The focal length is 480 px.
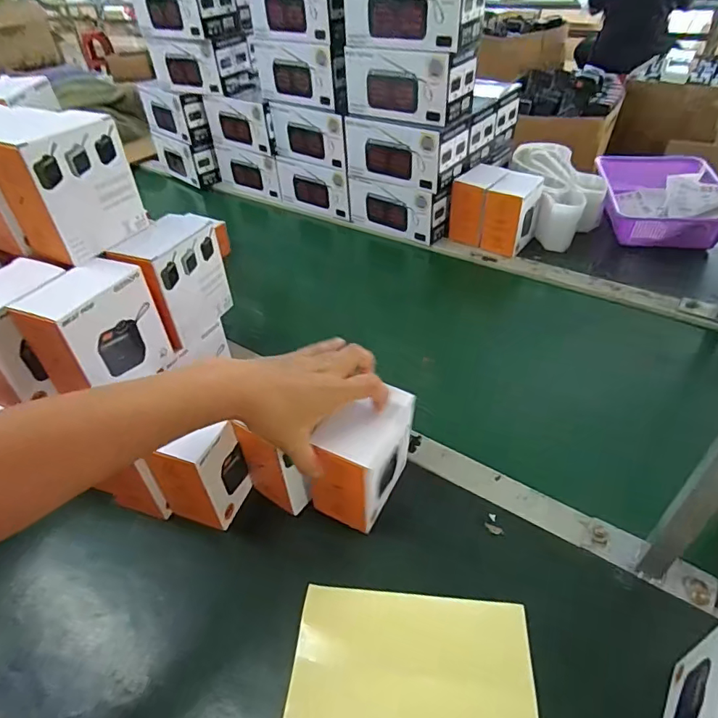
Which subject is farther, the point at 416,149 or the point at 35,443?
the point at 416,149

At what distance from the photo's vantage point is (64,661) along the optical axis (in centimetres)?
38.7

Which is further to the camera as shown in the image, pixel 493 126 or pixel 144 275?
pixel 493 126

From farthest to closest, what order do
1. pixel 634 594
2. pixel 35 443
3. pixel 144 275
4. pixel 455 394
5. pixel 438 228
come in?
1. pixel 455 394
2. pixel 438 228
3. pixel 144 275
4. pixel 634 594
5. pixel 35 443

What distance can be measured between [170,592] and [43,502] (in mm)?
190

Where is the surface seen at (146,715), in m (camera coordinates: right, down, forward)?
(-0.163, 0.273, 0.371)

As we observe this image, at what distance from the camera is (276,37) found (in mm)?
854

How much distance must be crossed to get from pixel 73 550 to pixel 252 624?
7.14 inches

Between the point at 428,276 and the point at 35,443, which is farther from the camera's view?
the point at 428,276

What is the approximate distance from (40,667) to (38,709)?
2.9cm

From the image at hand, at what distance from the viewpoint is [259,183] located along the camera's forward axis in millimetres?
1070

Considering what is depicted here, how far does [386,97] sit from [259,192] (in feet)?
1.303

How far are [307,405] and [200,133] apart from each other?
0.891m

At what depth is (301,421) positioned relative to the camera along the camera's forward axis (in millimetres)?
409

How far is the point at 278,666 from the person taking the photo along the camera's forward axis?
39.6cm

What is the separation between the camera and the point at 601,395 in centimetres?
87.0

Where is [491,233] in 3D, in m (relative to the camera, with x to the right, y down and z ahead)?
(0.229, -0.216, 0.837)

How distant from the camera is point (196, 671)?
39.6cm

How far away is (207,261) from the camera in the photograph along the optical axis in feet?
1.750

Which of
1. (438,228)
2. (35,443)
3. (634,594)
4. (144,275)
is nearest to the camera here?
(35,443)

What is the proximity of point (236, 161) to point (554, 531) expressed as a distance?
0.961 m

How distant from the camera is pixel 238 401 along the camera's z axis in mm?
373

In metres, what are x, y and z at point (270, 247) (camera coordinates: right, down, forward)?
(-0.212, -0.265, 1.151)
